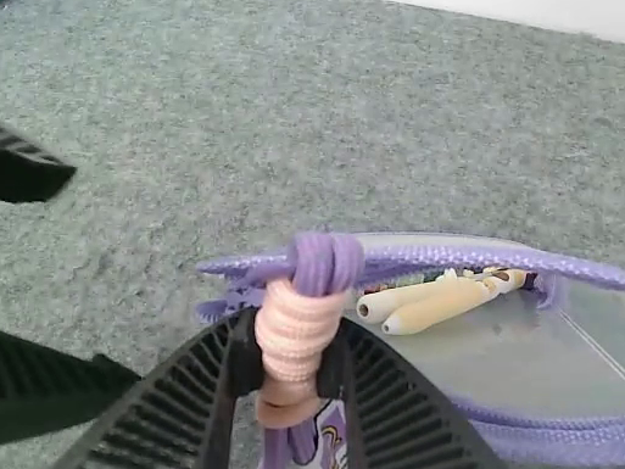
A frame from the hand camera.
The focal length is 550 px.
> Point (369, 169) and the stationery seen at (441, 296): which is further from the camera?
point (369, 169)
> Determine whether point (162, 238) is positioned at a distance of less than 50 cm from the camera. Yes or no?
yes
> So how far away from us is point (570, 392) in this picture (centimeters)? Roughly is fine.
26 cm
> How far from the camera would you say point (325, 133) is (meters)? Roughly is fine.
0.39 m
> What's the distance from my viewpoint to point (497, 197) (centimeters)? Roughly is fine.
35 cm
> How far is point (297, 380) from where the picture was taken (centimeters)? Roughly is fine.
12 cm
